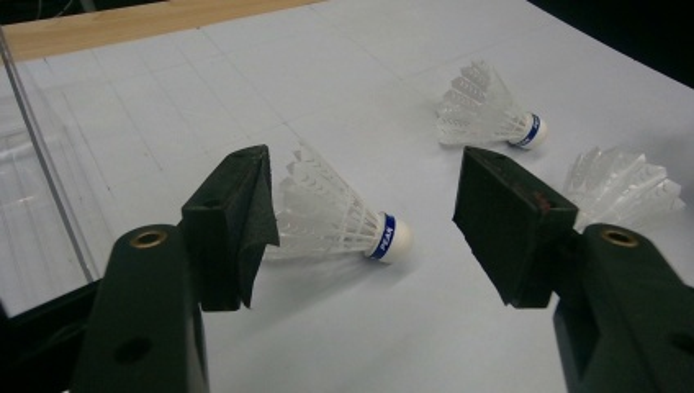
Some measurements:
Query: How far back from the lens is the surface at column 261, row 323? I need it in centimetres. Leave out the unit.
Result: 27.6
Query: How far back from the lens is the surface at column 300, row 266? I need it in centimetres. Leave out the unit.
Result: 31.5
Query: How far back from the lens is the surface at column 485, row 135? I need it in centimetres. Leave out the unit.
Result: 42.9
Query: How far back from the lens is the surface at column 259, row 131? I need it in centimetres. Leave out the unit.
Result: 41.6
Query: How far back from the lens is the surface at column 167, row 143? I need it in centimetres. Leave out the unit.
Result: 38.1
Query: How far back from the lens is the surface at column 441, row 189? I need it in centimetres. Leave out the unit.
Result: 40.5
